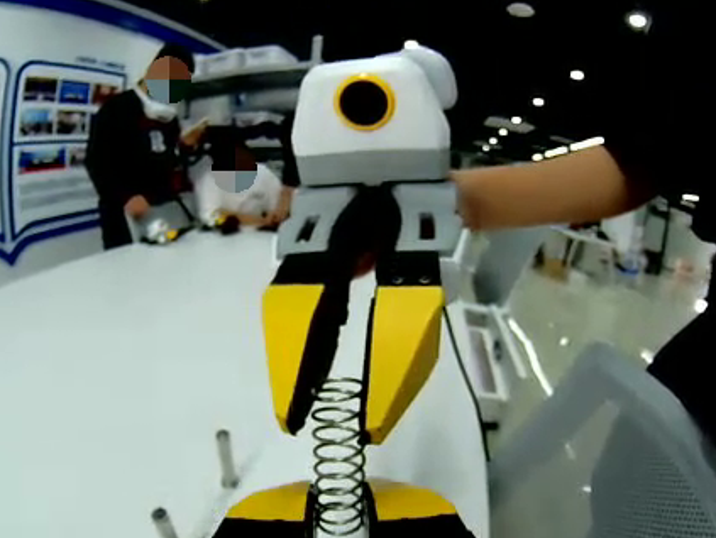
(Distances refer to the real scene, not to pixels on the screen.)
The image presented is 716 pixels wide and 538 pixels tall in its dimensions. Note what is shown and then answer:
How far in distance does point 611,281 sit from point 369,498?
615.0 cm

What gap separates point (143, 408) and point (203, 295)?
0.40 metres

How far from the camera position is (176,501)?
0.715 ft

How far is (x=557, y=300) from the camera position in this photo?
363.6 cm

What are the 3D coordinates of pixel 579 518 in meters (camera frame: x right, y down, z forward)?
(0.179, 0.183, 0.188)

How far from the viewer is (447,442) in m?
0.33

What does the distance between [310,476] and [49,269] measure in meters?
1.05

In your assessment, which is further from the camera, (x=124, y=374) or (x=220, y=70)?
(x=220, y=70)

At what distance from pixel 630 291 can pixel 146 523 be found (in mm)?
6314

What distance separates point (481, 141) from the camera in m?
5.34

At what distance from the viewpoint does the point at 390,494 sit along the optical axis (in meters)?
0.09

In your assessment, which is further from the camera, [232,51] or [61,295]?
[232,51]

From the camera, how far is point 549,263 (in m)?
4.94

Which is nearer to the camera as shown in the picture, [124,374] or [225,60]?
[124,374]

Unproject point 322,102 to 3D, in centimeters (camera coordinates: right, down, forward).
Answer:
(-1.5, -7.8, 15.4)

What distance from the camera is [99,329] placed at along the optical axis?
48.8 cm

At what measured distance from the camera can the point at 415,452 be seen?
0.32m
